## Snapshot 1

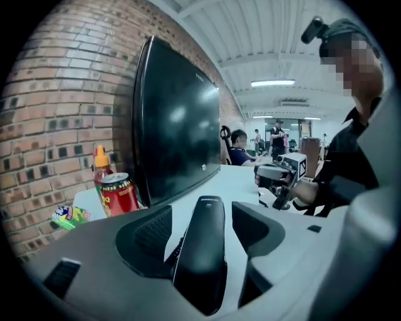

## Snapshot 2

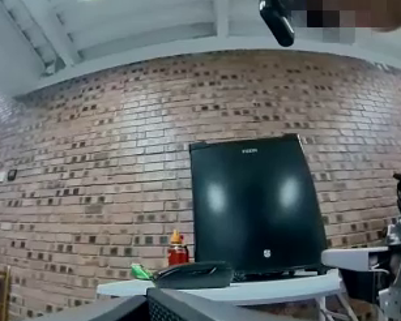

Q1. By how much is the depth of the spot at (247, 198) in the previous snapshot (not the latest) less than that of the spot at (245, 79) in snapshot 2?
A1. 1274 millimeters

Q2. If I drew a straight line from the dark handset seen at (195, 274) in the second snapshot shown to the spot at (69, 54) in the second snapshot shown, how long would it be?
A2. 2344 millimeters

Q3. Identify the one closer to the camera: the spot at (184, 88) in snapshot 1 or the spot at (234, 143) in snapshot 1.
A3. the spot at (184, 88) in snapshot 1

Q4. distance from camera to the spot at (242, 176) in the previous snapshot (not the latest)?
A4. 442 millimeters

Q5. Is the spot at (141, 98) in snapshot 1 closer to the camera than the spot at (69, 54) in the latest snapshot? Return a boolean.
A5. true

